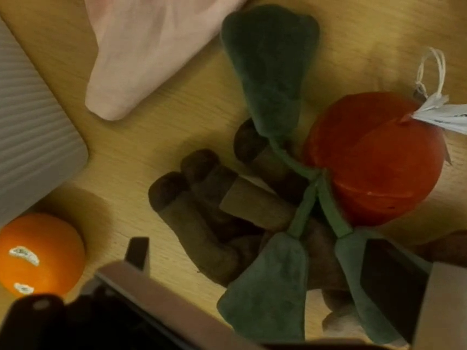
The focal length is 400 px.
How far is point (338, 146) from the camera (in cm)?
22.3
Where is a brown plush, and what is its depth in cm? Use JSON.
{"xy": [208, 226], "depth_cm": 28.7}
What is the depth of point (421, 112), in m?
0.204
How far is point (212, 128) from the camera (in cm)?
29.8
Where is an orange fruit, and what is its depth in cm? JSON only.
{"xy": [38, 253], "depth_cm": 31.1}
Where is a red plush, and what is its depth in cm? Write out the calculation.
Position in the image: (376, 158)
Opposite edges: (339, 99), (417, 205)
Apparent span = √((417 - 339)² + (205 - 99)²) = 132 px
Actual span ≈ 7.3 cm
Distance = focal length · actual span / apparent span = 400 · 7.3 / 132 = 22.1 cm
